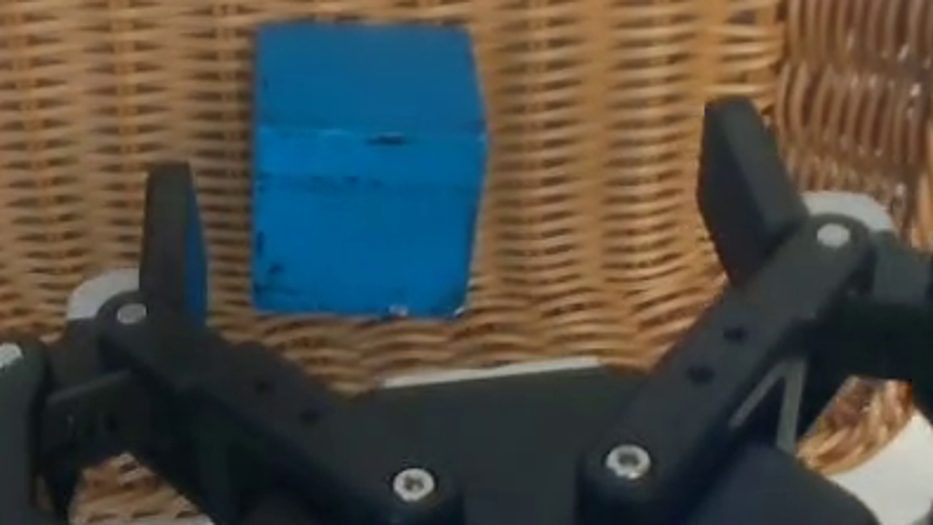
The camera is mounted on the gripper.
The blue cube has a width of 5.0 centimeters.
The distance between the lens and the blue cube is 31.6 centimeters.
